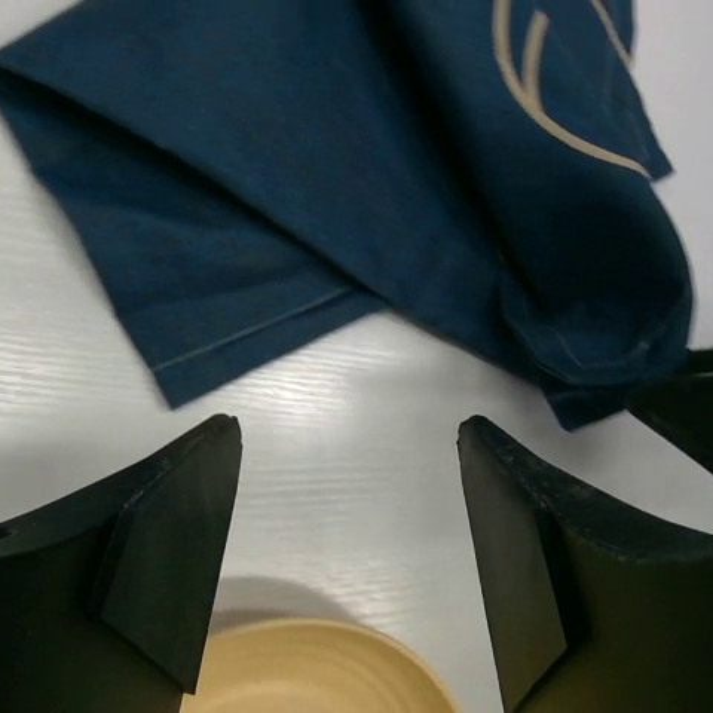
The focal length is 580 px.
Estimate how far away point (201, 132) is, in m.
0.240
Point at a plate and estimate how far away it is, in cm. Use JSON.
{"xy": [284, 664], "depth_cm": 23.6}
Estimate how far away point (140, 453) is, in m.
0.224
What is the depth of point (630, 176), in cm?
25.2
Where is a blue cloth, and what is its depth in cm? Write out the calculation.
Location: (274, 171)
Edges: (67, 213), (666, 213)
Apparent span = 666 - 67 = 599 px
Physical span ≈ 24.8 cm
Distance from the camera = focal length * physical span / apparent span = 580 * 24.8 / 599 = 24.0 cm
